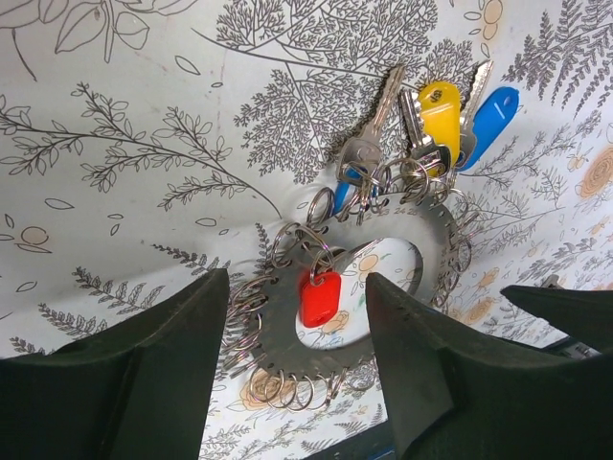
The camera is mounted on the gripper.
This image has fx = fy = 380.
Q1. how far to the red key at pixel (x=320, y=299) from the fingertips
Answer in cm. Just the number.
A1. 5.4

